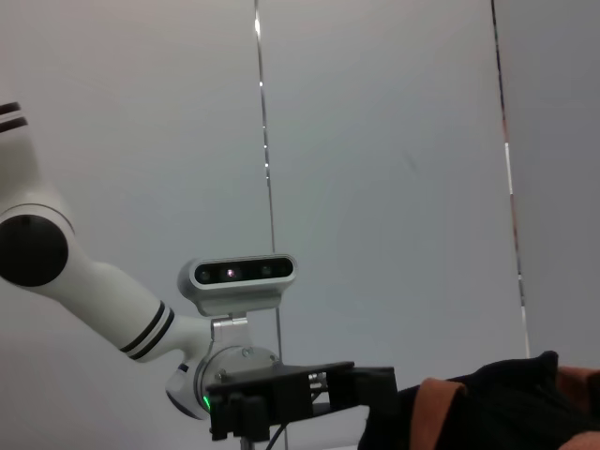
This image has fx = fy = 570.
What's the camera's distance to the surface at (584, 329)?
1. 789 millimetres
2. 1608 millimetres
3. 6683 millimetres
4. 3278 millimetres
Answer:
1
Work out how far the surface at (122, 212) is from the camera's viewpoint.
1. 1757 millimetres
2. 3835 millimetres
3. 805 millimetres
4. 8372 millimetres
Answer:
3
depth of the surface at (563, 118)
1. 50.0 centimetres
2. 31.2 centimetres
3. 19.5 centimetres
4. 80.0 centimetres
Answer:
4
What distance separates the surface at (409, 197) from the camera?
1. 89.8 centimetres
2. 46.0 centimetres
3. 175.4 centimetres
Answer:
1
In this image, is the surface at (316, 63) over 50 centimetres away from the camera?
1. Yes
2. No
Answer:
1
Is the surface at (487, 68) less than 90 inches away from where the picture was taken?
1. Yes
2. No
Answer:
1
